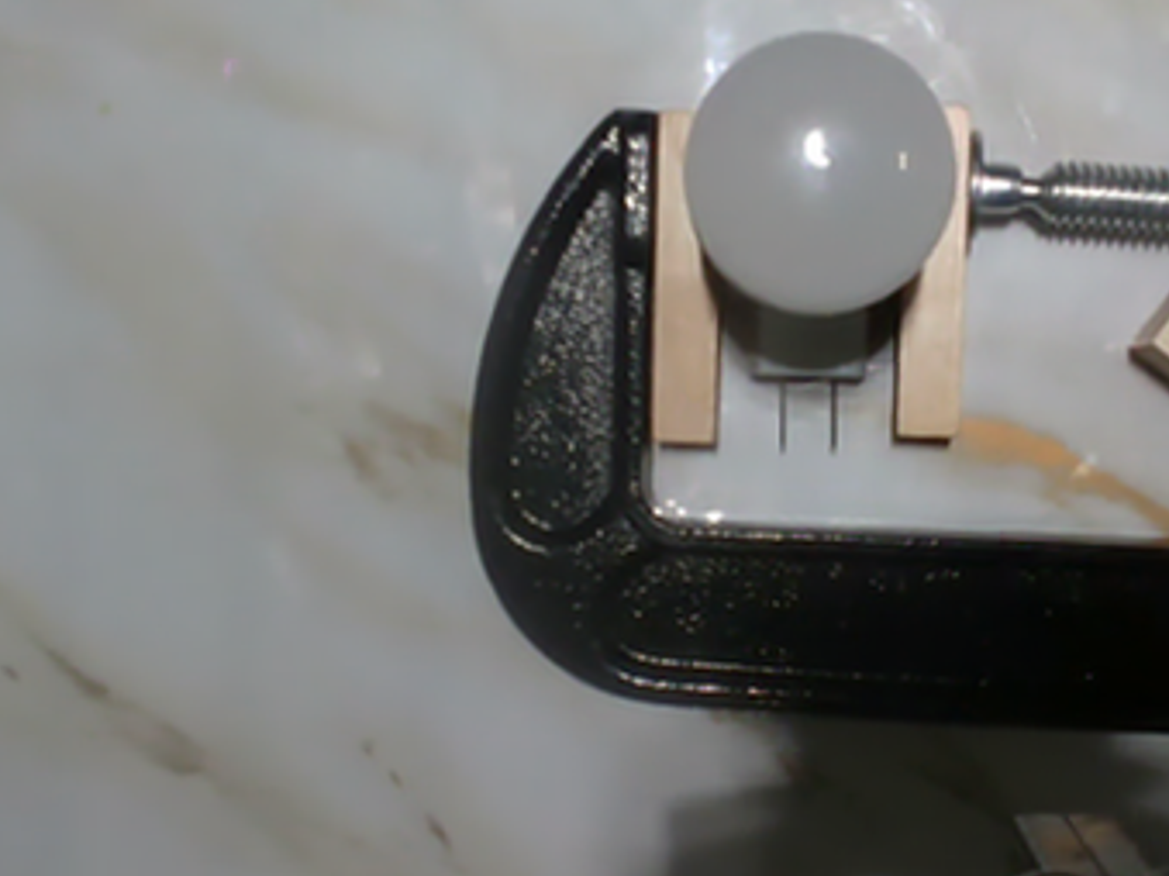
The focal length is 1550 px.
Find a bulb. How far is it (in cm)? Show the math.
Location: (822, 146)
Endpoints: (820, 36), (820, 312)
Span in pixels = 312 - 36 = 276 px
Actual span ≈ 4.7 cm
Distance = focal length * actual span / span in pixels = 1550 * 4.7 / 276 = 26.4 cm
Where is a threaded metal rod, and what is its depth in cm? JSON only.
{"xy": [1091, 205], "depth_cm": 36.3}
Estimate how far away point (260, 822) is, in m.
0.39
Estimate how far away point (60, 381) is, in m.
0.38
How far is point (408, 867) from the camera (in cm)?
39.0
